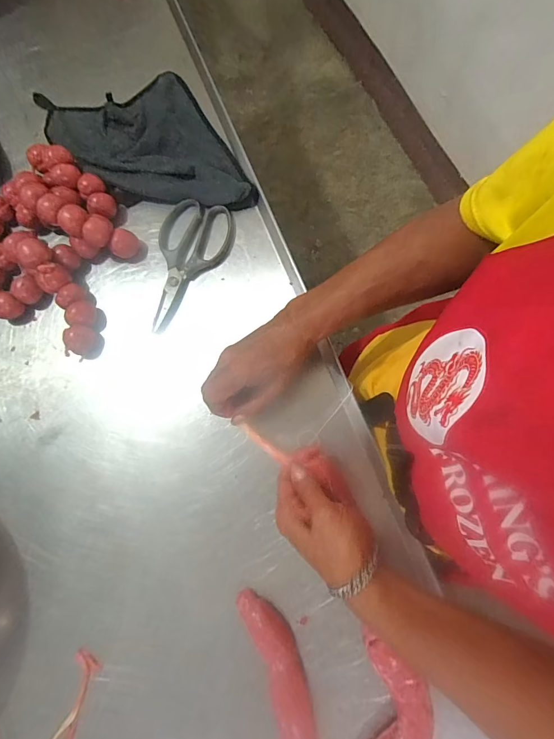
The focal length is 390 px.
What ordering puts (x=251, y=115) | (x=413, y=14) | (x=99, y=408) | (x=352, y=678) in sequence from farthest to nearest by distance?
1. (x=251, y=115)
2. (x=413, y=14)
3. (x=99, y=408)
4. (x=352, y=678)

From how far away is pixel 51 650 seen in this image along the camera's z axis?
1.488 feet

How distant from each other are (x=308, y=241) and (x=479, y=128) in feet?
1.988

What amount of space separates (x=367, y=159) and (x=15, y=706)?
5.359ft

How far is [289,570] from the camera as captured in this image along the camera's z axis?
1.471 feet

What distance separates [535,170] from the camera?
0.282 meters

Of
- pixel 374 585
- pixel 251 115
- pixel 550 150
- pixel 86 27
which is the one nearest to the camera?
pixel 550 150

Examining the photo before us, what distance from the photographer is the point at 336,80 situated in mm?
1484

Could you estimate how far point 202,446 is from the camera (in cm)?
48.0

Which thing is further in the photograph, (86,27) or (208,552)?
(86,27)

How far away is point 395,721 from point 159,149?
2.375 feet

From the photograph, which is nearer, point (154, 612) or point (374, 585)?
point (374, 585)

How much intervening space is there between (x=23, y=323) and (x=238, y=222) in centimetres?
31.6

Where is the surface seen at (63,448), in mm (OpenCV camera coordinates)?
(-261, 95, 490)

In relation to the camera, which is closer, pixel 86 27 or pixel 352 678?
pixel 352 678

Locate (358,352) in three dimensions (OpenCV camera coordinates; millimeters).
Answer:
(129, -28, 612)

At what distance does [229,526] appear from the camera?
46.4cm

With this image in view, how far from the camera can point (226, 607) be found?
44.5 cm

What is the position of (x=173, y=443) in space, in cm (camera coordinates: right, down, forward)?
(-12.4, 8.7, 48.1)

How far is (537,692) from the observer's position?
0.944 ft

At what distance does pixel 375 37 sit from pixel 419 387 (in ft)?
5.184

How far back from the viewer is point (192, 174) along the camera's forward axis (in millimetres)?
515

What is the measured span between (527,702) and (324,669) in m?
0.202
